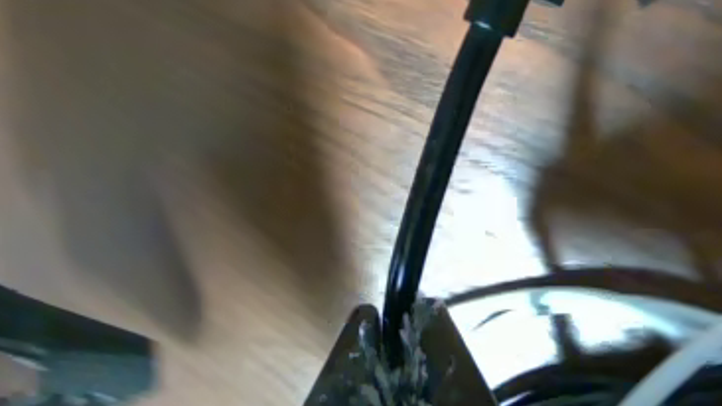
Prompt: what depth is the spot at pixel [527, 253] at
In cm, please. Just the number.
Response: 12

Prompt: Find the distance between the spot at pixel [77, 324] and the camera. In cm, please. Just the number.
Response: 16

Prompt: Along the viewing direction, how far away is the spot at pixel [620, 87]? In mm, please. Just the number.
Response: 101

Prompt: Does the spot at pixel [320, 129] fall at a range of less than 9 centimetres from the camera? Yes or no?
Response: no

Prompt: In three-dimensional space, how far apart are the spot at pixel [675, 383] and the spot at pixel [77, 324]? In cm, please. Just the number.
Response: 14

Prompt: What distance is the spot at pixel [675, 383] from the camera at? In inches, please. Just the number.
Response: 3

